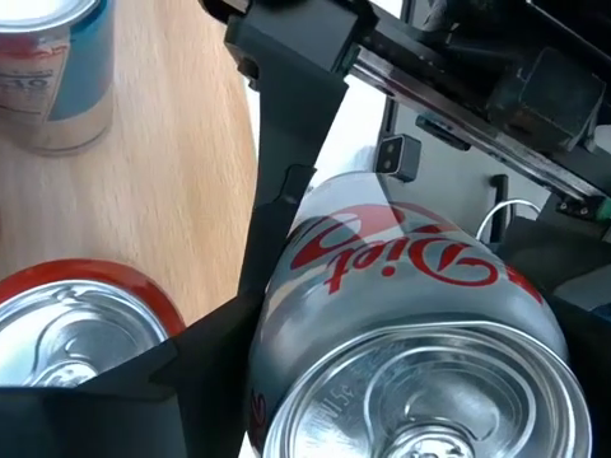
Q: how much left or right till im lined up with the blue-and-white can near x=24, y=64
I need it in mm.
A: left 95
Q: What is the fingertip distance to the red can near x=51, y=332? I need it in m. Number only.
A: 0.087
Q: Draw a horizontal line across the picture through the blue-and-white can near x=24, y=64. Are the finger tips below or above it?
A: below
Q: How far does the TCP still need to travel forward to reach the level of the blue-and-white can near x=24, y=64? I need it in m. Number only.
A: 0.020
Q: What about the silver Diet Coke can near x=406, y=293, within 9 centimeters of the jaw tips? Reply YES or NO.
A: YES
